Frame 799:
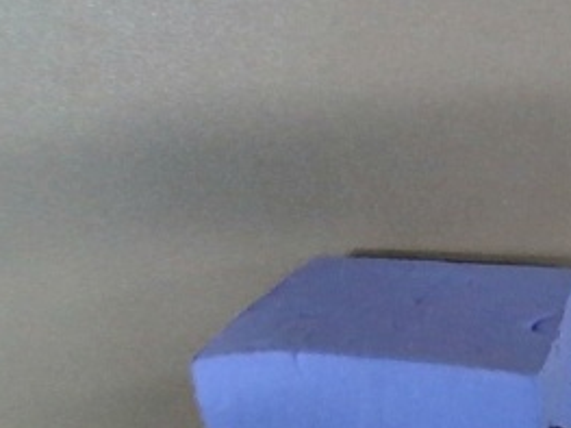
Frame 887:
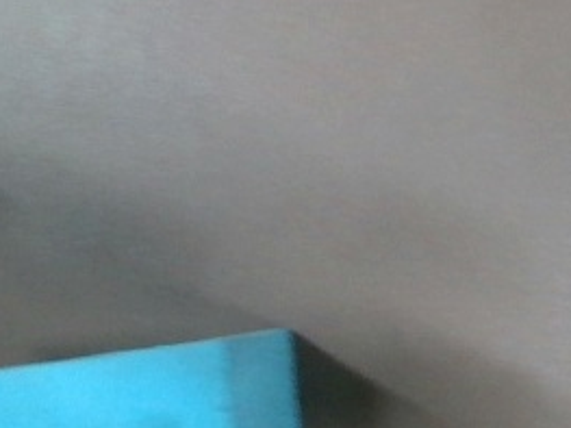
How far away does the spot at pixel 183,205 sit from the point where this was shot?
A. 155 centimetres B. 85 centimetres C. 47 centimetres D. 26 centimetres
D
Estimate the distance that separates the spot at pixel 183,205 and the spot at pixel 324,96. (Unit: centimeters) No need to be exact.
5 centimetres
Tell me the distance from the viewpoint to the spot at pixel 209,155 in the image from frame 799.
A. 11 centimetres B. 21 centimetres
B
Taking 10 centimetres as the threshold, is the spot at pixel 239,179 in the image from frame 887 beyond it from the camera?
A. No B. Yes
B
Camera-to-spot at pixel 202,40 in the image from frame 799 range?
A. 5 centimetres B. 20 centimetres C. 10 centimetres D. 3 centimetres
B
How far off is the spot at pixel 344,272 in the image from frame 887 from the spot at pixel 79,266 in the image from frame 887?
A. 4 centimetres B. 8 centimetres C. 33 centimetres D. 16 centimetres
B
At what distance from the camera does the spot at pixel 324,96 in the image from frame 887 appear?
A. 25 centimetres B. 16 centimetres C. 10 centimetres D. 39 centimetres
A
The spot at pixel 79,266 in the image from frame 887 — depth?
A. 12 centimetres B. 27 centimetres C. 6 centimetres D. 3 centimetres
B
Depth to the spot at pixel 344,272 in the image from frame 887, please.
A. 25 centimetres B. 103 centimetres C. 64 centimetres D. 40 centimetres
A
